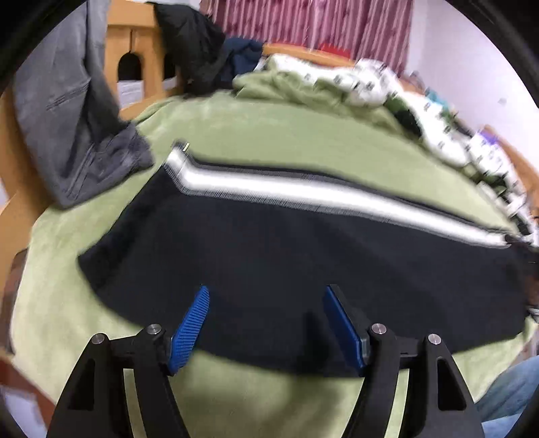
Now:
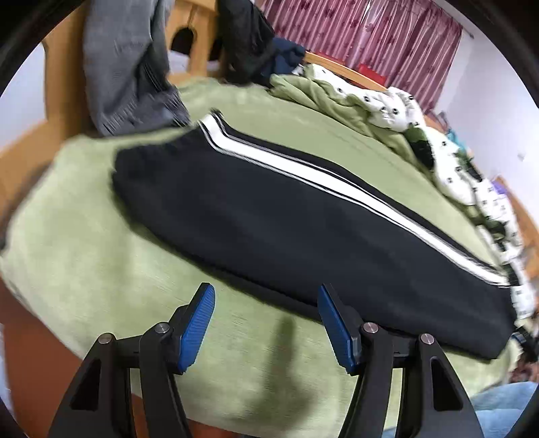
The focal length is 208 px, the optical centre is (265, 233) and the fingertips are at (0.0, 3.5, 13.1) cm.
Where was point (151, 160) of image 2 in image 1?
[118, 231]
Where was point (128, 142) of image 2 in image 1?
[94, 205]
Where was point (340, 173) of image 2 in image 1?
[326, 178]
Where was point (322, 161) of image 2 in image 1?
[303, 170]
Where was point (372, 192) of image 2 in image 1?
[364, 190]
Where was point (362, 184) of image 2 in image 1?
[353, 182]
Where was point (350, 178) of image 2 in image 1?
[338, 180]
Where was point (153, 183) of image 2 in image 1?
[126, 255]
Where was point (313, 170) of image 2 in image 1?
[295, 187]
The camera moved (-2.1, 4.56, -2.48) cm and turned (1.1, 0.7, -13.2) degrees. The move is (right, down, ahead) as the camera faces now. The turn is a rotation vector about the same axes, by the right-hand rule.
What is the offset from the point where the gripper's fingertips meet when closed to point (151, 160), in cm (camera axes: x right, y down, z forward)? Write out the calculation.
In image 1: (118, 231)
Lens distortion: too large to triangulate
Estimated depth ≈ 17.7 cm
Right of the camera ≈ -11.6 cm
Down from the camera ≈ -7.4 cm
Offset = (right, down, depth) − fingertips = (-11.6, -7.4, 17.7) − (0.0, 3.5, 13.1) = (-11.6, -10.9, 4.6) cm
Between the fingers? no
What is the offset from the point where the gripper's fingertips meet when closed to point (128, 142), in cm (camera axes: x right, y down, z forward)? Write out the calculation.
In image 1: (94, 205)
Lens distortion: too large to triangulate
Estimated depth ≈ 22.1 cm
Right of the camera ≈ -19.0 cm
Down from the camera ≈ -12.7 cm
Offset = (right, down, depth) − fingertips = (-19.0, -12.7, 22.1) − (0.0, 3.5, 13.1) = (-19.0, -16.2, 9.0) cm
Between the fingers? no
